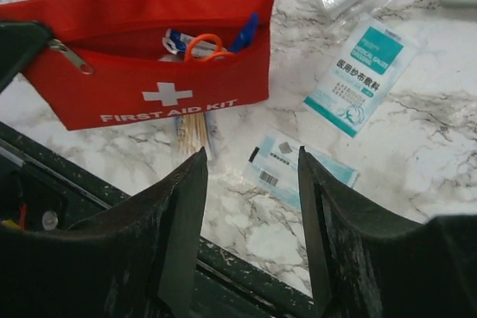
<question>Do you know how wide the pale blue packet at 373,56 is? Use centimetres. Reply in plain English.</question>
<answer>The estimated width of the pale blue packet at 373,56 is 5.6 centimetres.</answer>
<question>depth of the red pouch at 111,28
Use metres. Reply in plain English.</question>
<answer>The camera sees the red pouch at 111,28 at a depth of 0.219 metres.</answer>
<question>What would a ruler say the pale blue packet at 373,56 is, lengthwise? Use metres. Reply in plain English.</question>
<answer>At its longest, the pale blue packet at 373,56 measures roughly 0.098 metres.</answer>
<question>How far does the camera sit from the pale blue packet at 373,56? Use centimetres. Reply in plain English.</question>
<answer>From the lens, the pale blue packet at 373,56 is about 30.5 centimetres away.</answer>
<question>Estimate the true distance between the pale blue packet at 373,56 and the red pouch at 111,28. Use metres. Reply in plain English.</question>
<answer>The segment joining the pale blue packet at 373,56 and the red pouch at 111,28 has a length of 0.216 metres.</answer>
